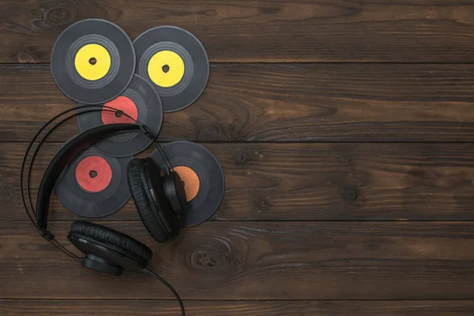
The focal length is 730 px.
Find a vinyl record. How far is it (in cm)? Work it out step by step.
Pixel: (173, 65)
Edges: (152, 28), (193, 102)
Span in the image = √((193 − 152)² + (102 − 28)²) = 85 px
True span ≈ 10.3 cm
Distance = focal length × true span ÷ span in the image = 730 × 10.3 ÷ 85 = 88.5 cm
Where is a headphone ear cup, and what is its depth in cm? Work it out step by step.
Pixel: (108, 248)
Edges: (69, 234), (148, 262)
Span in the image = √((148 − 69)² + (262 − 234)²) = 84 px
True span ≈ 9.5 cm
Distance = focal length × true span ÷ span in the image = 730 × 9.5 ÷ 84 = 82.6 cm
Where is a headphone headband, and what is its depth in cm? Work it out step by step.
Pixel: (65, 160)
Edges: (36, 223), (117, 123)
Span in the image = √((117 − 36)² + (223 − 123)²) = 129 px
True span ≈ 15.2 cm
Distance = focal length × true span ÷ span in the image = 730 × 15.2 ÷ 129 = 86.0 cm
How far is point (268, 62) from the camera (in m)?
0.912
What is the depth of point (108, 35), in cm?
90.3
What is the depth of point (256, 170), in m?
0.910
